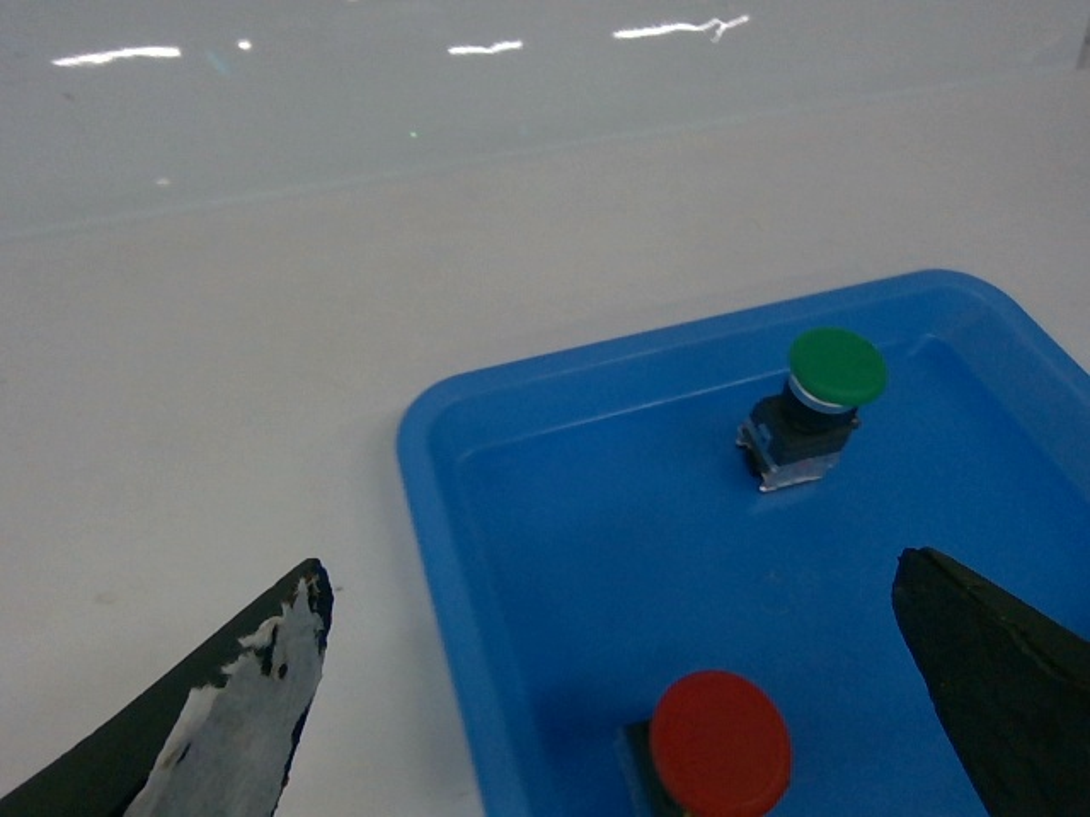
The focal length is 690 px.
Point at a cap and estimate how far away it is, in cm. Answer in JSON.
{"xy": [722, 742], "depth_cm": 18.5}
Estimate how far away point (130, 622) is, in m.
0.271
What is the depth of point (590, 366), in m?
0.320
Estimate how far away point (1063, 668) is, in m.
0.072
